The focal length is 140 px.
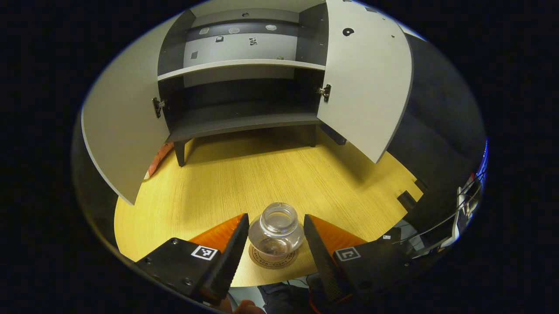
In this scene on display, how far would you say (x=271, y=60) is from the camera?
0.241 meters

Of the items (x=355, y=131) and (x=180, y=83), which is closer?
(x=355, y=131)

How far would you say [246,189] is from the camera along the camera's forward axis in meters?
0.307

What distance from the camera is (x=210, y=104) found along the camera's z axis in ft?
1.531

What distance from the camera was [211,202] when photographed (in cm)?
27.1

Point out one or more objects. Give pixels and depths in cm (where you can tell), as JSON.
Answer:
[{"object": "round brown coaster", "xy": [274, 261], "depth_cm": 16.3}, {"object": "small dark block", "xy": [406, 201]}, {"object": "wooden table", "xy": [244, 183], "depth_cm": 31.8}, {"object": "cabinet", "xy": [244, 117], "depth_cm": 35.1}]

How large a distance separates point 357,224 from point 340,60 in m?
0.420

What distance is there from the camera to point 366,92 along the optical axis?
0.200 m

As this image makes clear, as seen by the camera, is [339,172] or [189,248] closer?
[189,248]

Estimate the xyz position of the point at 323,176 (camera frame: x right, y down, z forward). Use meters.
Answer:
(0.115, 0.051, 0.342)

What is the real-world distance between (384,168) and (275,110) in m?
0.412

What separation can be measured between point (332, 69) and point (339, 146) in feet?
0.949

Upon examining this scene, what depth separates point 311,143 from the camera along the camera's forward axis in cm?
43.5

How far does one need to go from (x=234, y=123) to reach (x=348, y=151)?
0.367 m

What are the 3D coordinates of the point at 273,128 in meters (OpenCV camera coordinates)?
(-0.020, -0.133, 0.523)

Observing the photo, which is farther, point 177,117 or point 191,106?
point 191,106

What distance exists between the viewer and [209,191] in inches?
11.53

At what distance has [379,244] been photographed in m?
0.061
